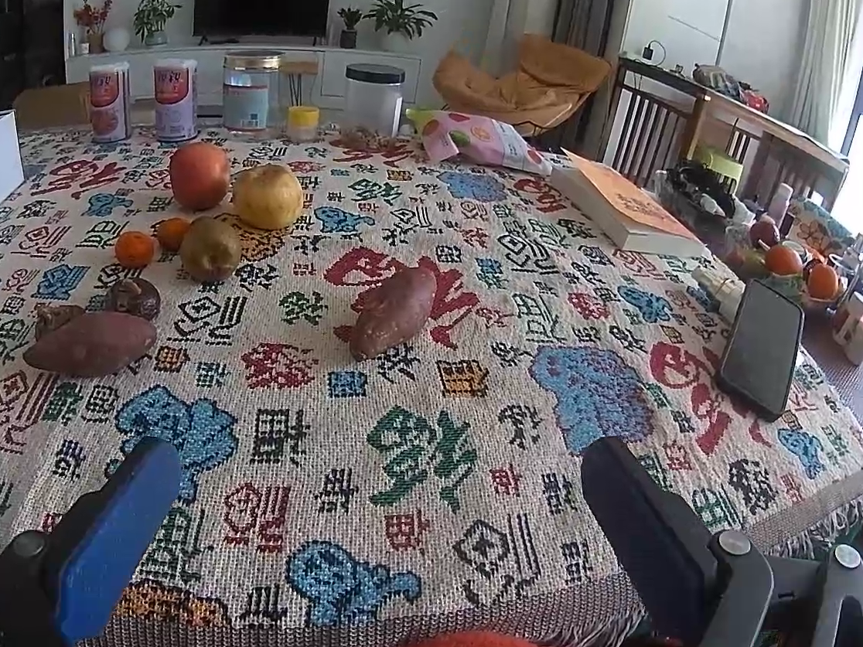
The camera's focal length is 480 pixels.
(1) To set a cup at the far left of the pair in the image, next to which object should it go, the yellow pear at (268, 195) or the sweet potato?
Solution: the sweet potato
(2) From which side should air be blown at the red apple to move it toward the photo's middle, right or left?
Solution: left
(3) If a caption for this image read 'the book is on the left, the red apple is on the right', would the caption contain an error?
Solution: yes
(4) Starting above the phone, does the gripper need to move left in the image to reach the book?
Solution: yes
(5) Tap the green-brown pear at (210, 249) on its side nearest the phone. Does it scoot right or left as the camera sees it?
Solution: left
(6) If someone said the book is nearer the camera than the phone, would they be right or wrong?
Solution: wrong
